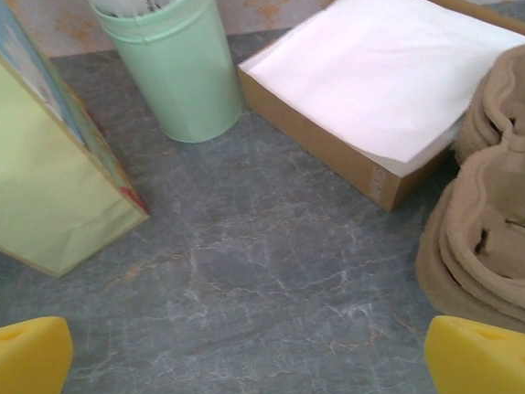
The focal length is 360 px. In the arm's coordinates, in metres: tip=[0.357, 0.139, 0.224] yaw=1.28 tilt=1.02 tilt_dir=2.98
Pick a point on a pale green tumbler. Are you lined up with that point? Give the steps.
Pale green tumbler: pixel (183, 69)
Where the gripper would land if lowered vertically: (306, 386)
Error right in the picture ≈ -0.080 m
Error up in the picture ≈ 0.251 m
Picture right, in the arm's axes = (cos(yaw), sin(yaw)) = (cos(1.28), sin(1.28)) = (0.287, 0.958)
Picture up, in the arm's axes = (-sin(yaw), cos(yaw)) = (-0.958, 0.287)
Move = error right × picture right + error up × picture up = -0.080 × (0.287, 0.958) + 0.251 × (-0.958, 0.287) = (-0.263, -0.005) m
Target = tip + move = (0.357, 0.139) + (-0.263, -0.005) = (0.094, 0.134) m
Distance to move = √((-0.263)² + (-0.005)²) = 0.263 m
Lined up (within 0.02 m)? 0.263 ≥ 0.02, so no
